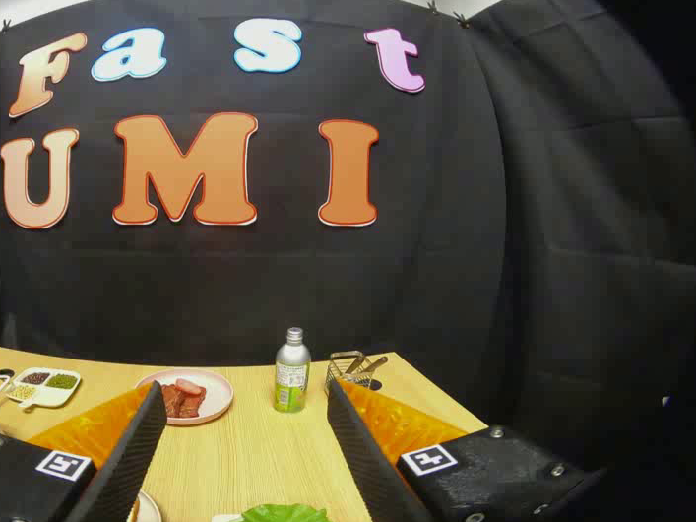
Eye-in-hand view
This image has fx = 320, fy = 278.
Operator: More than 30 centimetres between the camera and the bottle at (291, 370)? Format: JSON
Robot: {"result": true}
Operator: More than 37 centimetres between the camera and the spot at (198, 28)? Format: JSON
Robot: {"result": true}
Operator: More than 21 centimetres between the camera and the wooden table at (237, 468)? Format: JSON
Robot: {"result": true}
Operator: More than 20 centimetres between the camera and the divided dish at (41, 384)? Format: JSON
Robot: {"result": true}
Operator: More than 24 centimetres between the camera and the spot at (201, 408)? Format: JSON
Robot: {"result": true}
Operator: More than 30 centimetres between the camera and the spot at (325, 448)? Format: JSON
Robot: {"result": true}
